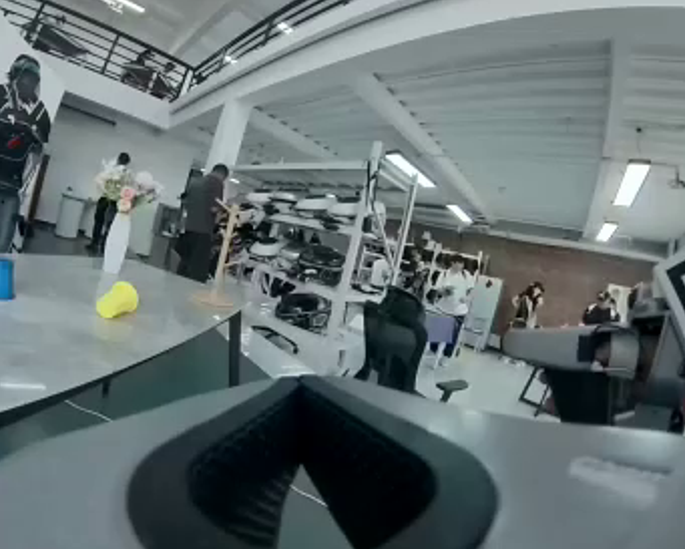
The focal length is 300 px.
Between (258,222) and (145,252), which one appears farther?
(145,252)

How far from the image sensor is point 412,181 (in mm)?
2207

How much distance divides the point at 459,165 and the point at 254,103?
2945 mm

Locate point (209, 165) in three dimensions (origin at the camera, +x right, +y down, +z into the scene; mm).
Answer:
(-1469, -1204, 3020)

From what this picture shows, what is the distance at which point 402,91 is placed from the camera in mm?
2619

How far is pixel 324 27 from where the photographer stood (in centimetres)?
190.9

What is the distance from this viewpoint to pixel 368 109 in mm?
3140

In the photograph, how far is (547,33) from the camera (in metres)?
1.239

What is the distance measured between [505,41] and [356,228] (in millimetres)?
1458

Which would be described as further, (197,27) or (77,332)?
(197,27)

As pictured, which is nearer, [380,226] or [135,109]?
[380,226]

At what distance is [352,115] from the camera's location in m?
3.371

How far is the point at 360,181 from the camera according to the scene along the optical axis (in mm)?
2711

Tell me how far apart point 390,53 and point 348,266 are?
4.870ft

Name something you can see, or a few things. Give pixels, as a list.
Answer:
- blue cup [1, 282]

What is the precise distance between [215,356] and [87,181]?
449.5 cm

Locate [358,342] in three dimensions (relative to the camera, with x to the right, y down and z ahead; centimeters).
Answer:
(12.2, 50.2, 225.1)

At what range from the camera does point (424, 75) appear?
2306mm
